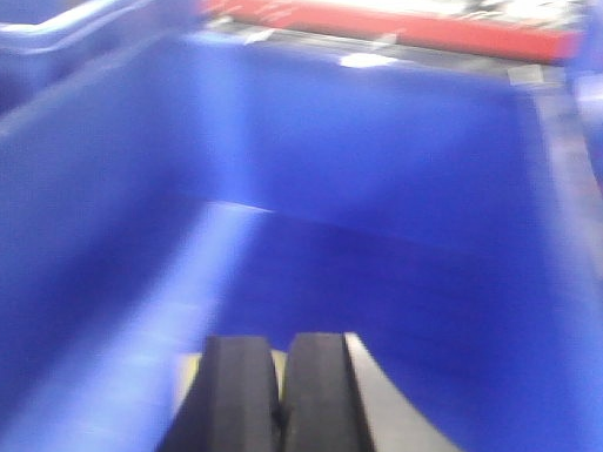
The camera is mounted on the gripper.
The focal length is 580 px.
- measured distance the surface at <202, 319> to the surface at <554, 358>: 26.0 centimetres
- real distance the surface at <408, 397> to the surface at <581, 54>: 52.6 centimetres
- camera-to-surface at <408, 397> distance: 44.3 centimetres
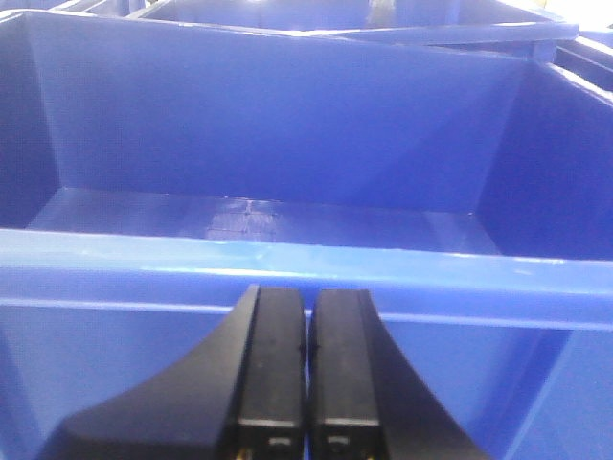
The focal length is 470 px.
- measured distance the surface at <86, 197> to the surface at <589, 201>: 44.1 centimetres
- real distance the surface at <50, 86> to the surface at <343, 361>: 42.9 centimetres
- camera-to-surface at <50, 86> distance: 42.5 centimetres
